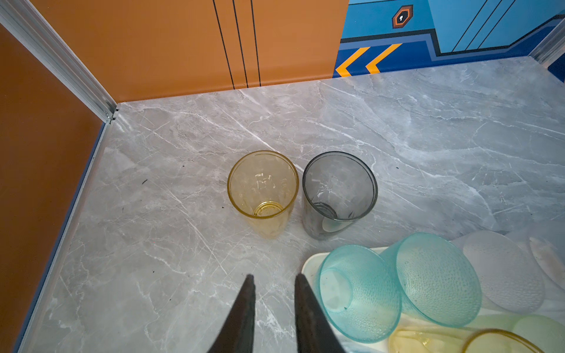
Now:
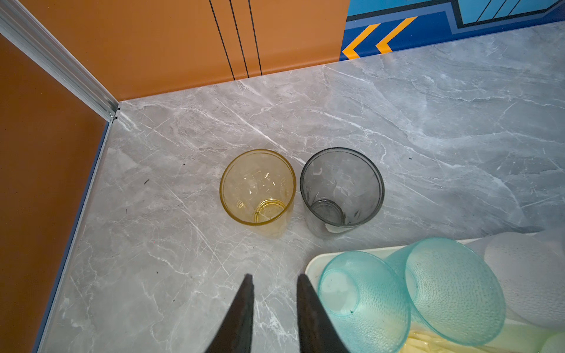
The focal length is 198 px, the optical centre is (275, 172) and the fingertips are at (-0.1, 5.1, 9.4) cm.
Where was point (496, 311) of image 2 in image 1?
[474, 297]
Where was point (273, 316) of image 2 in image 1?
[270, 314]
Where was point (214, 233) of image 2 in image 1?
[212, 233]
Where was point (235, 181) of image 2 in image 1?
[241, 179]
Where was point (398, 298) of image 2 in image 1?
[390, 288]
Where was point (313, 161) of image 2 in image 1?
[313, 164]
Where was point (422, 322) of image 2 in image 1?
[411, 308]
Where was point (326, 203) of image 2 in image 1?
[321, 206]
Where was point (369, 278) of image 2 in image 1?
[362, 273]
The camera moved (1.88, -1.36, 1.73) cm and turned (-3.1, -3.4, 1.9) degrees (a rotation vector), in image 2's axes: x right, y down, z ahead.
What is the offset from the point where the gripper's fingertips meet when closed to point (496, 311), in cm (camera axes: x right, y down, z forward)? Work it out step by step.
Match in image 1: (474, 297)
Lens distortion: small
Without the rotation = (474, 297) rotated by (3.1, 3.4, -1.9) degrees = (496, 283)
Shift in y = 283 - 311 = -28 px
Pixels from centre = 283 - 172 = 111 px
Depth = (focal length * move down - pixels from centre * move ahead) / shift = (198 * (-1.36) - 111 * 1.73) / (-28) = (-269.28 - 192.03) / (-28) = -461.31 / (-28) = 16.5 cm
Right of the camera ~ 18.4 cm
Down from the camera ~ 10.8 cm
Offset = (right, down, depth) - fingertips = (18.4, 10.8, 16.5) - (-0.1, 5.1, 9.4) = (18.5, 5.7, 7.1) cm
Between the fingers? no
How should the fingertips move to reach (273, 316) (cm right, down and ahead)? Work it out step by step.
Match in image 1: (270, 314)
Lens distortion: small
Without the rotation = (270, 314) rotated by (3.1, 3.4, -1.9) degrees = (286, 298)
Shift in y = 298 - 316 = -18 px
Pixels from centre = 298 - 172 = 126 px
Depth = (focal length * move down - pixels from centre * move ahead) / shift = (198 * (-1.36) - 126 * 1.73) / (-18) = (-269.28 - 217.98) / (-18) = -487.26 / (-18) = 27.1 cm
Right of the camera ~ -0.3 cm
Down from the camera ~ 18.4 cm
Offset = (right, down, depth) - fingertips = (-0.3, 18.4, 27.1) - (-0.1, 5.1, 9.4) = (-0.2, 13.3, 17.7) cm
Between the fingers? no
